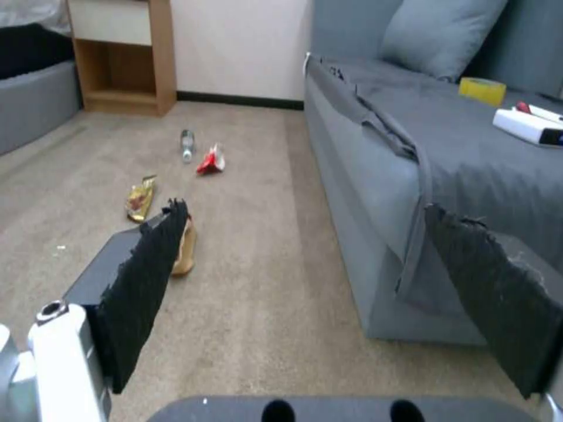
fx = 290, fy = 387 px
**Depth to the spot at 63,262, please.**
68.4 centimetres

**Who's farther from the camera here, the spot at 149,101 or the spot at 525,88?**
the spot at 149,101

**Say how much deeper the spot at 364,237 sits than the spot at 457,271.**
50.1 centimetres

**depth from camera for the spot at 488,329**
9.1 centimetres

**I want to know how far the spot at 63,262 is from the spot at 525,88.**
147.1 centimetres

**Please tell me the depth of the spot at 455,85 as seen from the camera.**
98.2 centimetres

